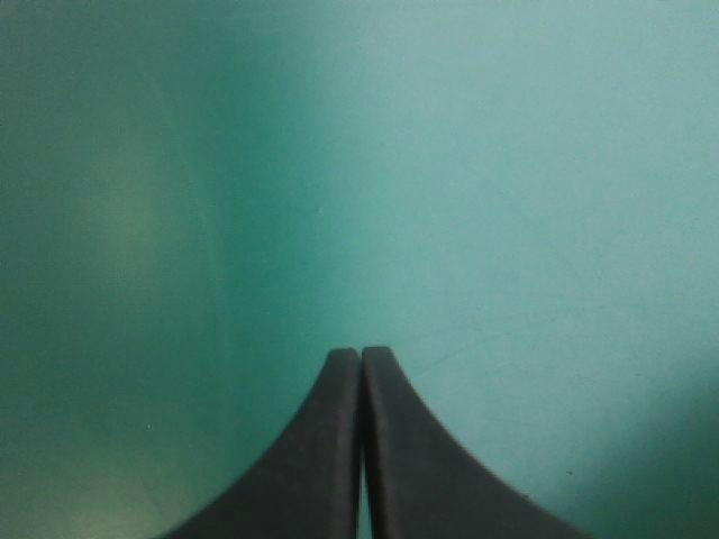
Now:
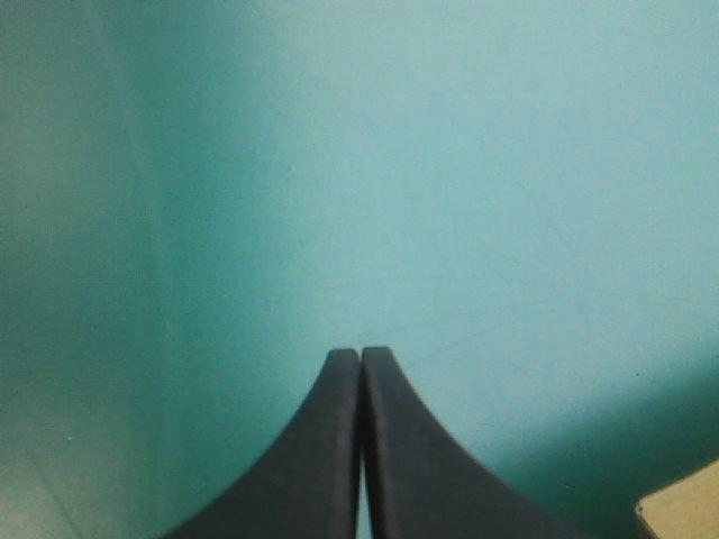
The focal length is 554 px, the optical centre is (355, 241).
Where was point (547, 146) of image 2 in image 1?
[544, 175]
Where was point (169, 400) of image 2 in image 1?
[224, 399]
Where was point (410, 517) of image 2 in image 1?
on the gripper
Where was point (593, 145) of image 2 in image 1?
[587, 171]
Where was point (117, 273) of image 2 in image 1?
[183, 298]
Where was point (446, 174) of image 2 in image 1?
[452, 204]
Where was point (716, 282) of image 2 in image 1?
[713, 288]
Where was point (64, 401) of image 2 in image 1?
[144, 400]
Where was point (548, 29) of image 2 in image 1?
[542, 74]
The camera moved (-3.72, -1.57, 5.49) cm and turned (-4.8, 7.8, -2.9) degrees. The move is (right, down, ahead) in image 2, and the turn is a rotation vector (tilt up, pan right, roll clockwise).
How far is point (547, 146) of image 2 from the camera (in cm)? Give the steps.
Same point in image 1: (544, 175)
Lens distortion: small
Without the rotation = (544, 175) rotated by (4.8, -7.8, 2.9) degrees = (469, 138)
Parallax in x = 469 − 547 = -78 px
Pixels from centre = 469 − 355 = 114 px
Depth = (focal length × move right − pixels from centre × move ahead) / parallax = (554 × (-3.72) − 114 × 5.49) / (-78) = (-2060.88 − 625.86) / (-78) = -2686.74 / (-78) = 34.4 cm
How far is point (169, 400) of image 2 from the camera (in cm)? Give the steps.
Same point in image 1: (224, 399)
Lens distortion: small
Without the rotation = (224, 399) rotated by (4.8, -7.8, 2.9) degrees = (138, 347)
Parallax in y = 347 − 400 = -53 px
Pixels from centre = 347 − 241 = 106 px
Depth = (focal length × move down − pixels from centre × move ahead) / parallax = (554 × (-1.57) − 106 × 5.49) / (-53) = (-869.78 − 581.94) / (-53) = -1451.72 / (-53) = 27.4 cm
